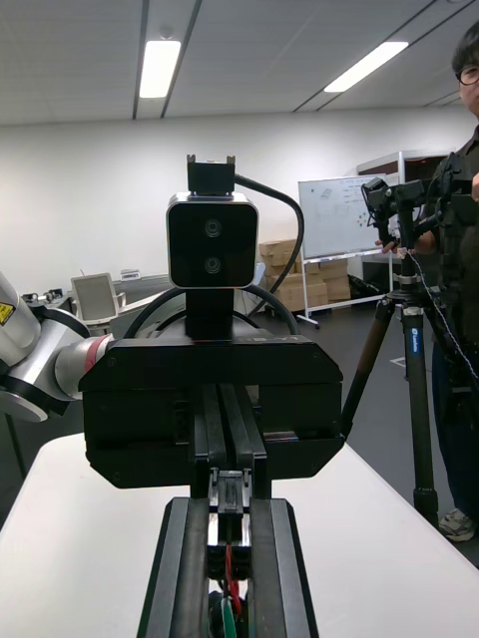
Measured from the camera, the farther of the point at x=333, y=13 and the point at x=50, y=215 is the point at x=50, y=215.
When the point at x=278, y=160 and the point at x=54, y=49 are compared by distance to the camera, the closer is the point at x=54, y=49.
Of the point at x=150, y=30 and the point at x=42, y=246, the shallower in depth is the point at x=150, y=30.
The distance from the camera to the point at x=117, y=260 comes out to 5.15m.
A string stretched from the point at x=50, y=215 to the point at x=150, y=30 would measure 2.50m.
